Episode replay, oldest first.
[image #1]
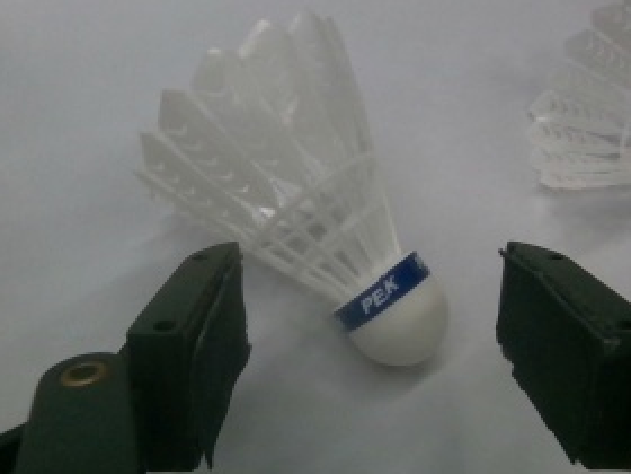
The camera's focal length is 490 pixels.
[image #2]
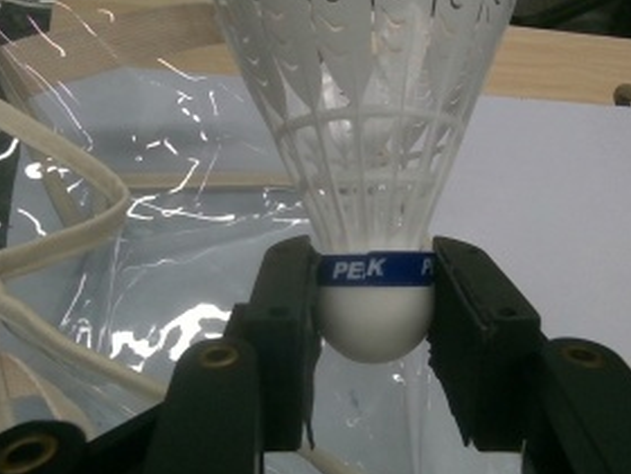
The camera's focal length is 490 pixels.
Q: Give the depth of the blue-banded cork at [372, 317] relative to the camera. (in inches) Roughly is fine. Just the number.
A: 4
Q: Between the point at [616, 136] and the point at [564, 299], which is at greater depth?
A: point at [616, 136]
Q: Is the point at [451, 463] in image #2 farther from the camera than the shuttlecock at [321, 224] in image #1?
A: Yes
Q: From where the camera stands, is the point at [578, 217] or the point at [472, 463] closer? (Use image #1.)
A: point at [472, 463]
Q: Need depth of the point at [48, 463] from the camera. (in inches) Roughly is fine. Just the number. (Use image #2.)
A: 2
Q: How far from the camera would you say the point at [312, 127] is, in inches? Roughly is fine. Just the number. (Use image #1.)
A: 4
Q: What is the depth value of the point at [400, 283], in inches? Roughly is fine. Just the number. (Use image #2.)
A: 4
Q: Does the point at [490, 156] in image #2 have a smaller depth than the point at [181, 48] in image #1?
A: No
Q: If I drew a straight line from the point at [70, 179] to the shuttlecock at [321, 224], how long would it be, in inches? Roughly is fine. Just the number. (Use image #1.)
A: 4
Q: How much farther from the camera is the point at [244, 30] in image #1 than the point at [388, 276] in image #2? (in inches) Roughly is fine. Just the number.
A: 4
